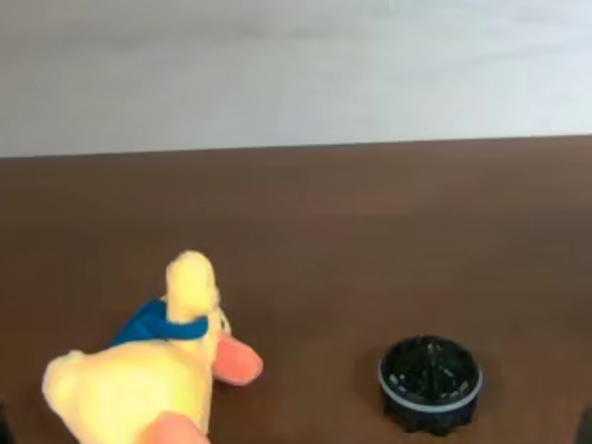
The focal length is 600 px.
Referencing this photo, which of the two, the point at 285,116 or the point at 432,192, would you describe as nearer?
the point at 432,192

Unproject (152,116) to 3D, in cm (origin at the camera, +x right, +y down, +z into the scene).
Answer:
(-15.5, -11.5, 64.6)

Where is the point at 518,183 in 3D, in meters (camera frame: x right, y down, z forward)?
(0.193, -0.033, 0.515)

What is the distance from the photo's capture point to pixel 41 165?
66.8 centimetres

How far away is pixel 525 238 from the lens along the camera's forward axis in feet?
1.45

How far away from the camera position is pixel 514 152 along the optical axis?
56.6 centimetres

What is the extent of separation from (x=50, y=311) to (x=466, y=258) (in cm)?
30.2

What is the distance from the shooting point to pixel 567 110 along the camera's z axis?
0.58m

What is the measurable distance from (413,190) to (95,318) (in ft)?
0.93

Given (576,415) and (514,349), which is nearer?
(576,415)

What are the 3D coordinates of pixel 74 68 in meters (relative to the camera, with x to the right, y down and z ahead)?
(-0.237, -0.164, 0.634)

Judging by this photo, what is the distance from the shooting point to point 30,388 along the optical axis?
0.36 metres

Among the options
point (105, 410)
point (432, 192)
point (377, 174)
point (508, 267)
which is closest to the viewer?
point (105, 410)

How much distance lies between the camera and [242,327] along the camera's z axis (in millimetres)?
388

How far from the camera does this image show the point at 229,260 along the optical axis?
1.511 feet

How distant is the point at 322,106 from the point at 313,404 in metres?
0.36

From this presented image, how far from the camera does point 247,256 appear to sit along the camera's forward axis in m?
0.46

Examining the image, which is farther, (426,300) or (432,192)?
(432,192)

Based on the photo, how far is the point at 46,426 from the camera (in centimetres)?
33.1

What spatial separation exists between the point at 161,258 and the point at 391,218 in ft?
0.62

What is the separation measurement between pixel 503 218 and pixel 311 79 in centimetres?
24.3

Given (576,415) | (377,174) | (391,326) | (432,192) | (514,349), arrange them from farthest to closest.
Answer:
1. (377,174)
2. (432,192)
3. (391,326)
4. (514,349)
5. (576,415)

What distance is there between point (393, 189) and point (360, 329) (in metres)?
0.19
